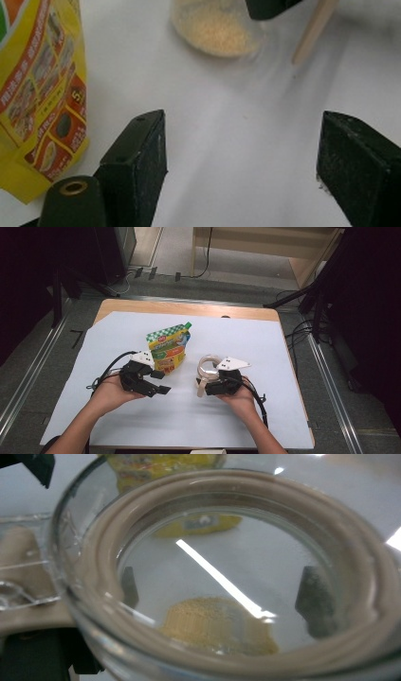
Depth reading at the surface at column 109, row 140?
A. 7.2 inches
B. 12.4 inches
C. 21.2 inches
Answer: A. 7.2 inches
Is the surface at column 119, row 59 further away from the camera than the surface at column 399, row 4?
A. No
B. Yes
Answer: A. No
Judging from the image, how far is the surface at column 68, row 65 from the surface at column 119, row 59?
A. 0.6 inches
B. 0.3 inches
C. 2.9 inches
D. 1.3 inches
Answer: C. 2.9 inches
